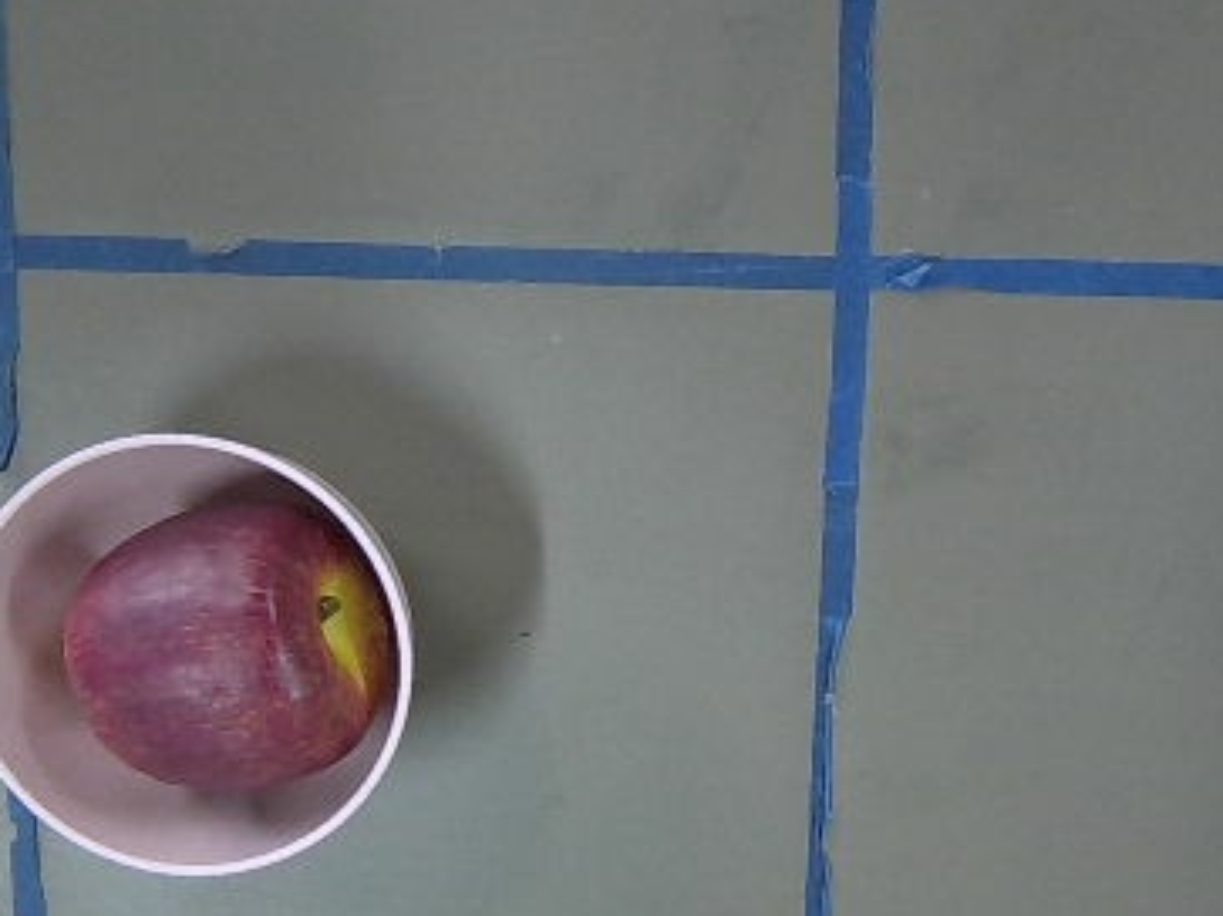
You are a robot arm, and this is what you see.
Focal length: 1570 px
Is a small leftward camera yaw a good way to centre the apple? -> Yes.
Suppose a toy car drives from the bowl at (x=119, y=486) straight to the photo's right side. Does it have to cross the middle of the photo? -> Yes.
